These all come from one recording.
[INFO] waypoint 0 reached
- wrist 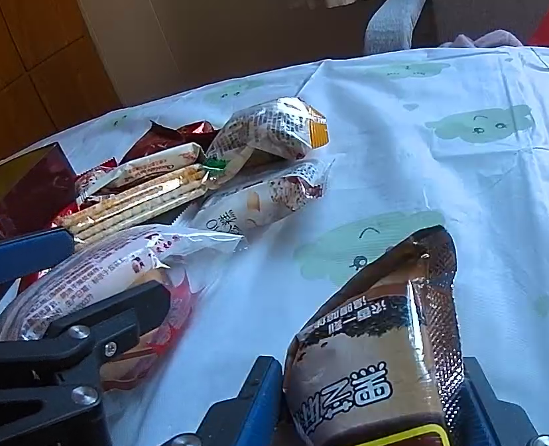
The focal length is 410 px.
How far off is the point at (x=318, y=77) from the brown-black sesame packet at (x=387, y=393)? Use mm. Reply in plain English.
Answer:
A straight line from the brown-black sesame packet at (x=387, y=393) to the point at (x=318, y=77) would be 324 millimetres long.
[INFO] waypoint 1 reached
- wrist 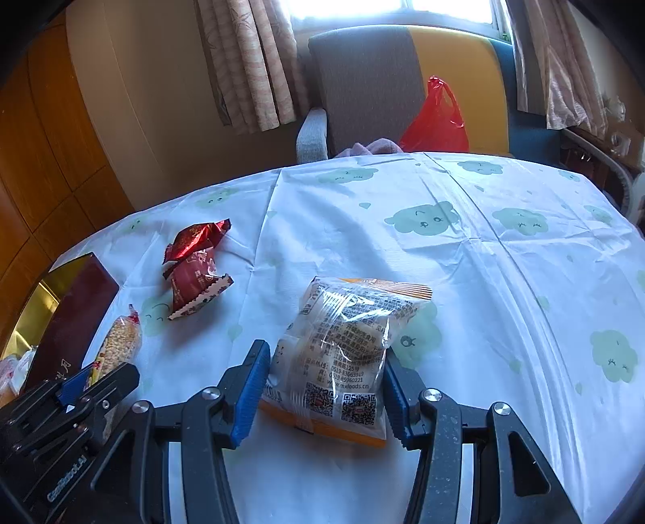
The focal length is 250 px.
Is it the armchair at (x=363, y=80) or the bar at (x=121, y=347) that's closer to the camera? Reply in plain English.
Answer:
Looking at the armchair at (x=363, y=80) and the bar at (x=121, y=347), what sits nearer the lens is the bar.
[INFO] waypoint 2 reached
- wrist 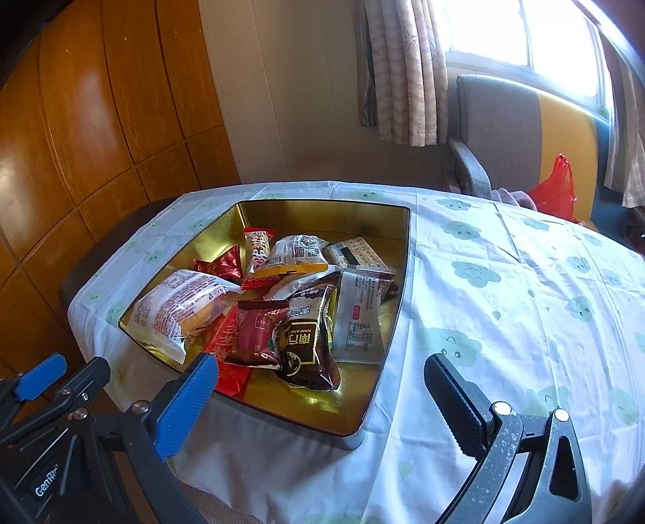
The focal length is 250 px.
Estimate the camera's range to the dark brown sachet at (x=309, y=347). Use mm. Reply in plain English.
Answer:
The distance from the camera to the dark brown sachet at (x=309, y=347) comes out to 189 millimetres.
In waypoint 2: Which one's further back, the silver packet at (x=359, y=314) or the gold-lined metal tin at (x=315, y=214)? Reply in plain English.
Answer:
Of the silver packet at (x=359, y=314) and the gold-lined metal tin at (x=315, y=214), the one farther from the camera is the gold-lined metal tin.
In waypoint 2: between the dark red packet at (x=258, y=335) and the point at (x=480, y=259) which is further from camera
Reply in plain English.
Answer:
Out of the dark red packet at (x=258, y=335) and the point at (x=480, y=259), the one further from the camera is the point at (x=480, y=259).
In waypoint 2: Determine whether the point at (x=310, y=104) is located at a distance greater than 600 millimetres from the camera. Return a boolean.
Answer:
True
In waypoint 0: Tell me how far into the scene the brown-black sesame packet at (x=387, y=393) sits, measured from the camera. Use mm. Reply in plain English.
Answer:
By my estimate, the brown-black sesame packet at (x=387, y=393) is 82 millimetres from the camera.
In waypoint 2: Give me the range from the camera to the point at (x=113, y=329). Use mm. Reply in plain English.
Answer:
The distance from the camera to the point at (x=113, y=329) is 282 millimetres.
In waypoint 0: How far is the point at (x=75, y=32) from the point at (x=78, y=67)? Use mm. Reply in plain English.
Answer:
The vector from the point at (x=75, y=32) to the point at (x=78, y=67) has a length of 170 millimetres.
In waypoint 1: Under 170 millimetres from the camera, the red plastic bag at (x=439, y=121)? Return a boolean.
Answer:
False
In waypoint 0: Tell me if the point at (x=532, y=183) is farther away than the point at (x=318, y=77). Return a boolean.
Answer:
False
